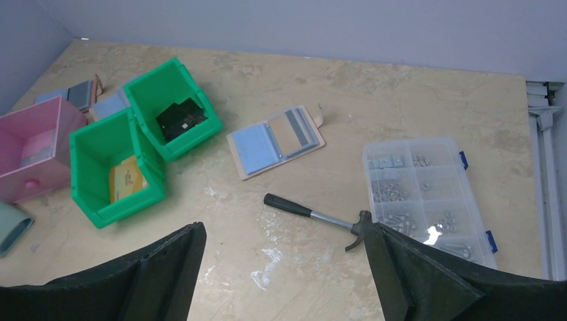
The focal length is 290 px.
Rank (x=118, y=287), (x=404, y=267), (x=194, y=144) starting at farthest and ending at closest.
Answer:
1. (x=194, y=144)
2. (x=404, y=267)
3. (x=118, y=287)

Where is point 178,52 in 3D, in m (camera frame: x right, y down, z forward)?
(-0.274, -0.276, 0.716)

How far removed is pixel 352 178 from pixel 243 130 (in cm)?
22.1

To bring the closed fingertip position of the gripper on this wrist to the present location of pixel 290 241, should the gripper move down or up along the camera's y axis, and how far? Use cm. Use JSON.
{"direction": "down", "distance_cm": 8.2}

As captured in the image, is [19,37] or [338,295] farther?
[19,37]

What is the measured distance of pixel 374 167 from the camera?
1.427ft

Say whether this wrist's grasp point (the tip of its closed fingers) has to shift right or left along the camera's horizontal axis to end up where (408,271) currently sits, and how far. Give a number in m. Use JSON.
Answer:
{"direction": "right", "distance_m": 0.042}

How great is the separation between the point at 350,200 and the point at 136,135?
372 millimetres

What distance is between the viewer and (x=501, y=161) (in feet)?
1.47

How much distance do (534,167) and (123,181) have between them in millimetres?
693

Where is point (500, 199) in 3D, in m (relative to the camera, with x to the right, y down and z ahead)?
(0.310, 0.052, 0.419)

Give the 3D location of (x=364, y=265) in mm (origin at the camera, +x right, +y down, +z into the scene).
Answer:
(106, 143, 405)

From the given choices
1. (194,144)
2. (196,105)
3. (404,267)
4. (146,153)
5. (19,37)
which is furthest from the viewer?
(19,37)

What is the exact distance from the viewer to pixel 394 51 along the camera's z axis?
1.842ft

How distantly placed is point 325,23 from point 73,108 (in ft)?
1.80

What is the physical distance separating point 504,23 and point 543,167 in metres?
0.24

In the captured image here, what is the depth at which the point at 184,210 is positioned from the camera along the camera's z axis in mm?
495

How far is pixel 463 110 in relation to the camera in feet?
1.65

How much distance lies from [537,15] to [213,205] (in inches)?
23.00

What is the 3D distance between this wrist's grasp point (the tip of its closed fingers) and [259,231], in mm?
320

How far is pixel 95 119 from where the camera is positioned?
2.077ft

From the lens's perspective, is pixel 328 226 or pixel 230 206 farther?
pixel 230 206

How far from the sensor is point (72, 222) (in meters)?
0.52

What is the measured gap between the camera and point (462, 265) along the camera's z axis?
3.22 inches

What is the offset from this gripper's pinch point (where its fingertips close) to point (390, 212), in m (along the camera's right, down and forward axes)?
(0.142, 0.031, 0.249)

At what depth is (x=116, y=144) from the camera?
559 mm

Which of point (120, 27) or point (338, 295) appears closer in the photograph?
point (338, 295)
